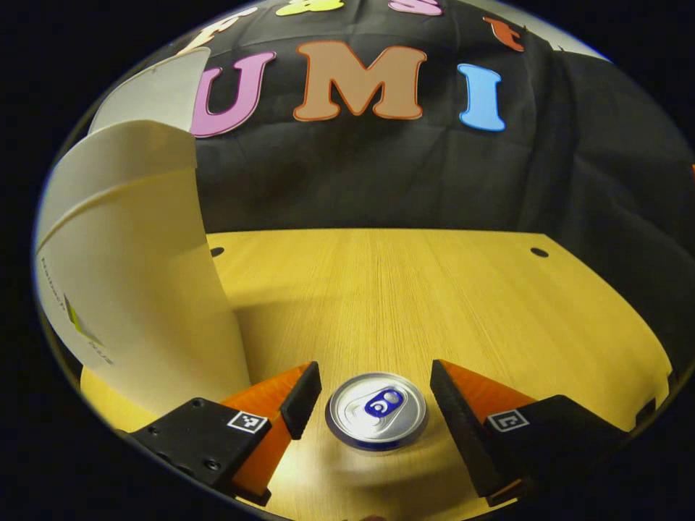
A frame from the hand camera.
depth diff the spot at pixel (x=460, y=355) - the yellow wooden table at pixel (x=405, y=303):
-4.0 in
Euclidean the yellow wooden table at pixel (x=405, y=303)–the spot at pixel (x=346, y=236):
11.5 in
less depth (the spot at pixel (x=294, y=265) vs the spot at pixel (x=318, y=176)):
the spot at pixel (x=294, y=265)
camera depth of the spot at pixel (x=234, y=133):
18.6 in
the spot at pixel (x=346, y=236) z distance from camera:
22.3 in
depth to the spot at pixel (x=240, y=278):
15.9 in
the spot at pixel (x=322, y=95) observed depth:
17.0 in
